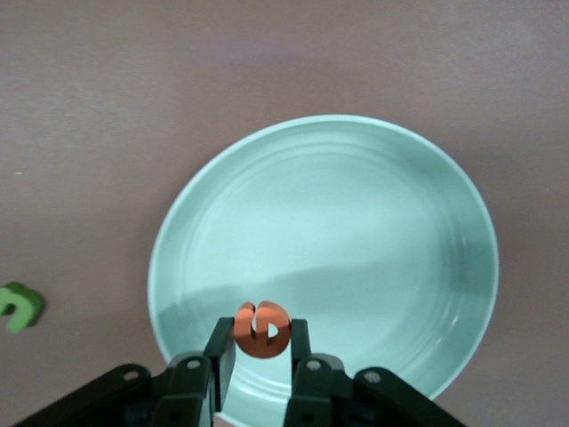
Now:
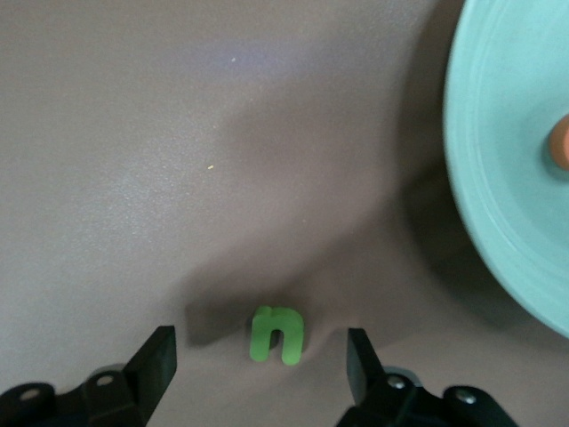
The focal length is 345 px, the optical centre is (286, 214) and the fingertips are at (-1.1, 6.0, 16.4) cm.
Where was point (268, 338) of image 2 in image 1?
[0, 308]
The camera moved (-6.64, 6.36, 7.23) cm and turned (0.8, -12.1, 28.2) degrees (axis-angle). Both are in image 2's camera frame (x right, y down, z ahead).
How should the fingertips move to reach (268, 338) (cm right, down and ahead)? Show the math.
Match in image 1: (0, 308)
Lens distortion: small
Corrected for the turn = (0, 308) rotated by (-0.8, 12.1, -28.2) degrees = (169, 396)
Disparity in x = 169 - 268 = -99 px
Pixels from centre = 169 - 286 = -117 px
Depth = (focal length × move right - pixels from centre × move ahead) / disparity = (345 × (-6.64) - (-117) × 7.23) / (-99) = (-2290.8 - (-845.91)) / (-99) = -1444.89 / (-99) = 14.6 cm
Right of the camera = (x - centre x) × depth / focal length = (268 - 286) × 14.6 / 345 = -0.8 cm
Down from the camera = (y - centre y) × depth / focal length = (338 - 214) × 14.6 / 345 = 5.2 cm
From the fingertips = (right, down, depth) - fingertips = (-0.8, 5.2, 14.6) - (-1.1, 6.0, 16.4) = (0.3, -0.8, -1.8) cm
Between the fingers? yes
